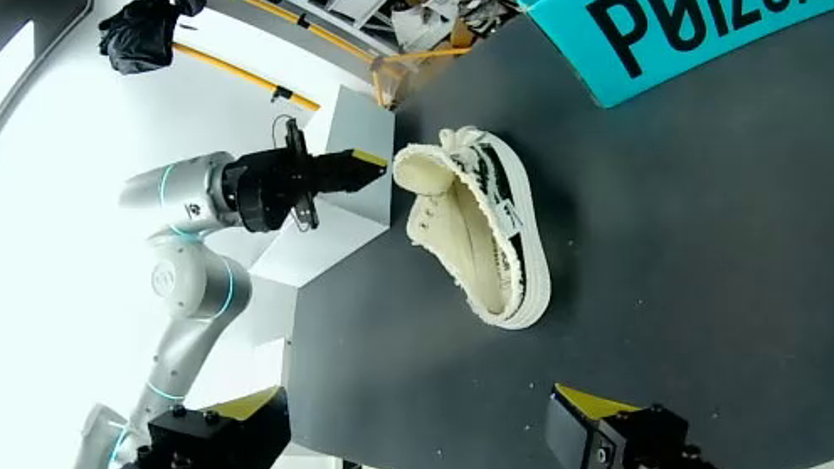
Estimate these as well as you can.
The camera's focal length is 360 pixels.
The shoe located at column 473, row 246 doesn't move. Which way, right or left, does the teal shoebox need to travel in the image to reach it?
left

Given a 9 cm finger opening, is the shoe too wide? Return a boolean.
true

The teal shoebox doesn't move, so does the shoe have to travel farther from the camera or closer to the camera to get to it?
closer

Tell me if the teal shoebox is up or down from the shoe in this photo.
up

